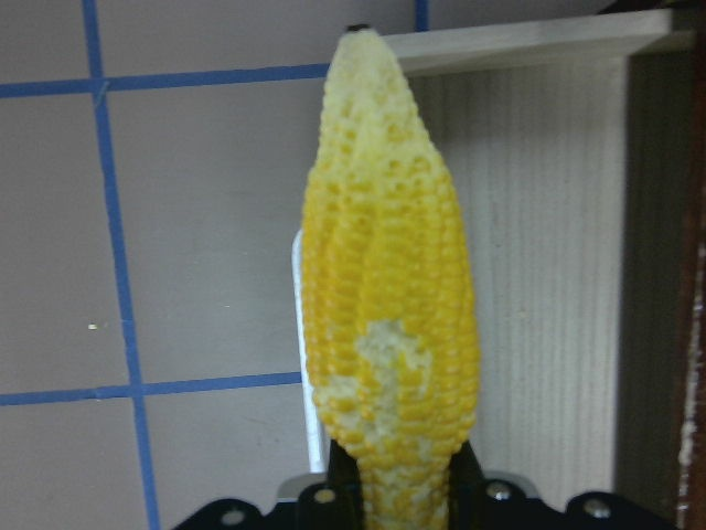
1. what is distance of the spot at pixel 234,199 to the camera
approx. 40.1 cm
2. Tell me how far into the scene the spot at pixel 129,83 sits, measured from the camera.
approx. 38.3 cm
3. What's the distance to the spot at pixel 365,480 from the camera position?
approx. 12.8 cm
